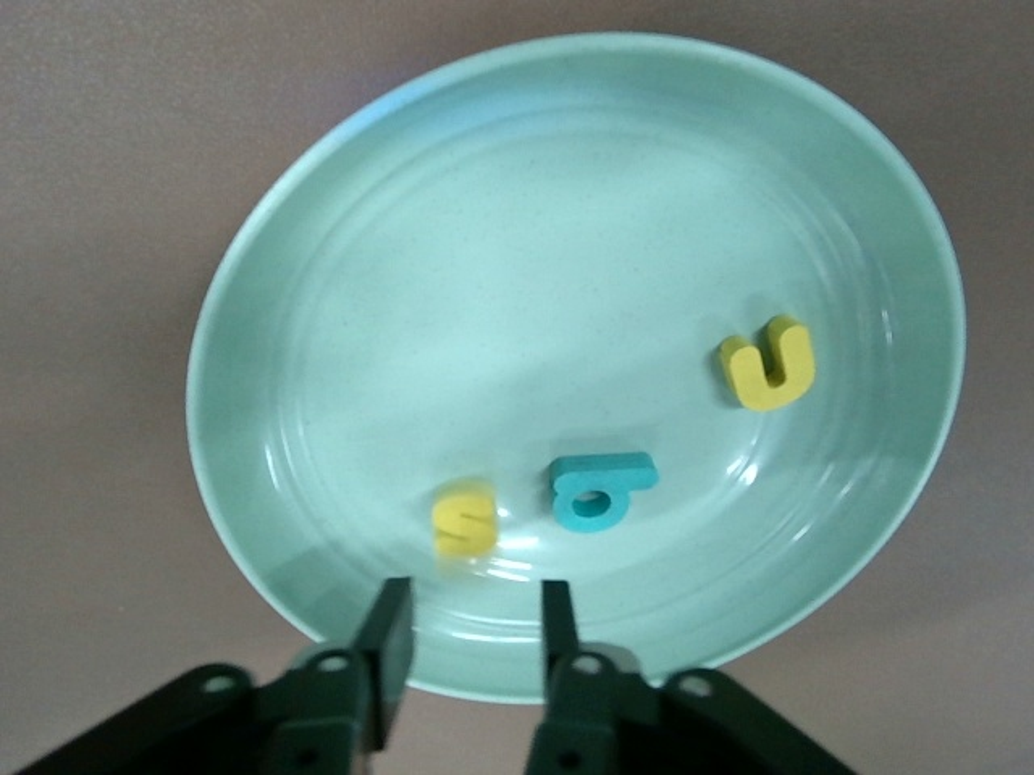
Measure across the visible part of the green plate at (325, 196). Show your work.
Actual size ≈ 18.7 cm
Edges: (189, 438), (962, 292)
Apparent size = √((962 − 189)² + (438 − 292)²) = 787 px
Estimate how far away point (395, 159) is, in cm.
13.8
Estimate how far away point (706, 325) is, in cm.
17.4
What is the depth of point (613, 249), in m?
0.161
